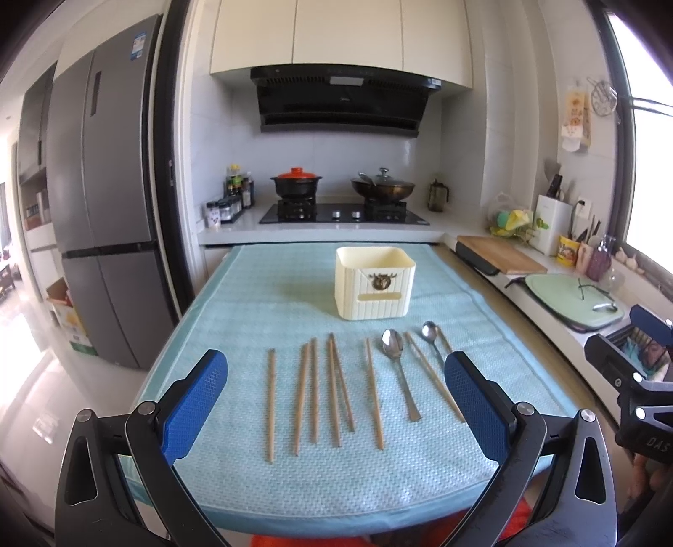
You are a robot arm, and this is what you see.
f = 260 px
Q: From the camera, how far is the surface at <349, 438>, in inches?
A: Maybe 12 inches.
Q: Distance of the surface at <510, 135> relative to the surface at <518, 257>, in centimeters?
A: Approximately 67 centimeters.
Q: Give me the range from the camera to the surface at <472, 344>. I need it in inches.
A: About 19 inches.
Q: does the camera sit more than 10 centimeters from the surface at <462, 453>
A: yes
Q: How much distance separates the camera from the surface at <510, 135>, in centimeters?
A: 89 centimeters.
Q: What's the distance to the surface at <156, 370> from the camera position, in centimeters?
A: It's about 38 centimeters away.
